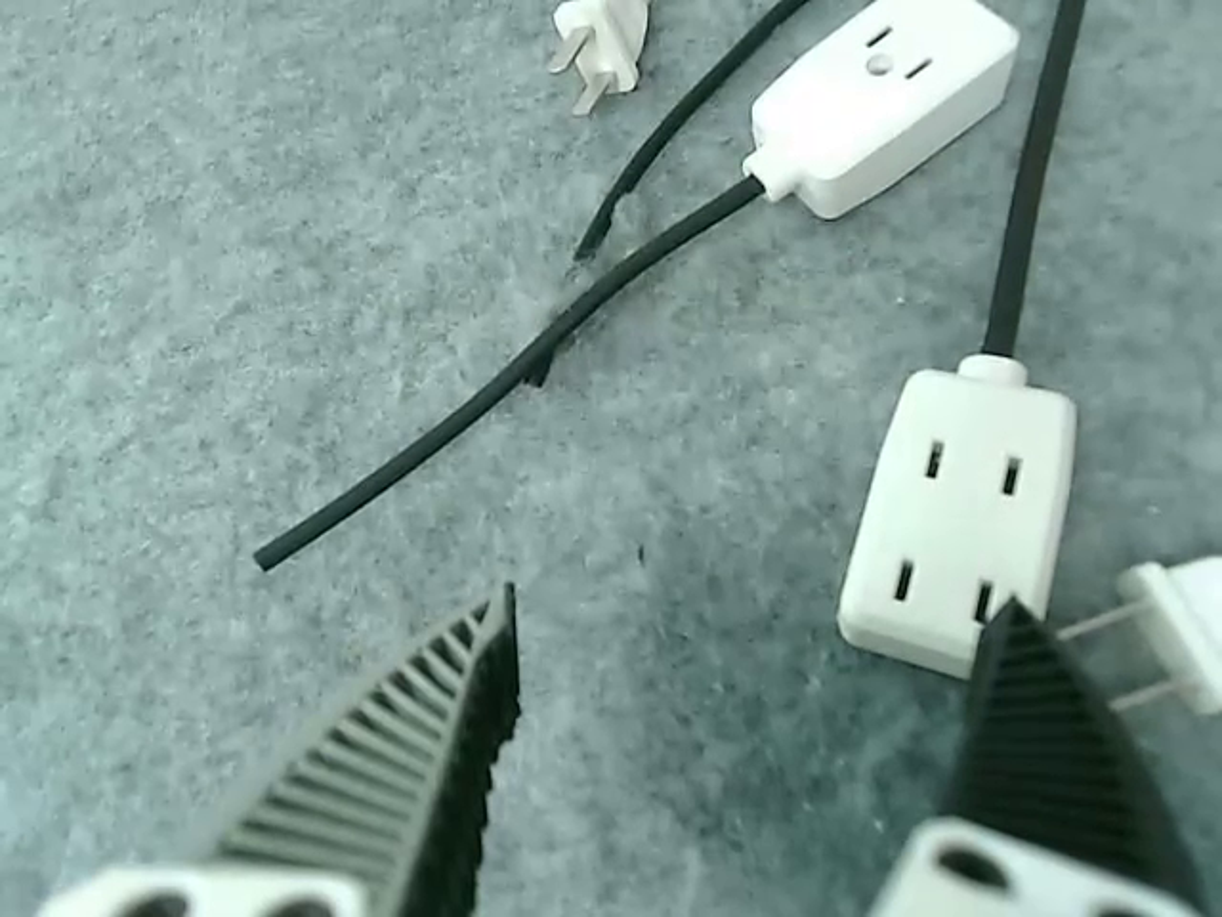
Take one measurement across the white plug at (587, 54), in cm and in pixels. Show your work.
Real size ≈ 2.0 cm
Opposite edges: (556, 51), (635, 60)
Size in pixels = √((635 - 556)² + (60 - 51)²) = 80 px
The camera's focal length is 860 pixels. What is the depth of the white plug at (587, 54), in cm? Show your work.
Depth = focal length × real size / size in pixels = 860 × 2.0 / 80 = 21.5 cm
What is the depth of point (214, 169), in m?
0.249
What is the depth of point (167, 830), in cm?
17.7
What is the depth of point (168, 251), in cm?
24.2
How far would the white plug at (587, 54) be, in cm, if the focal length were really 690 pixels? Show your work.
Depth = focal length × real size / size in pixels = 690 × 2.0 / 80 = 17.2 cm
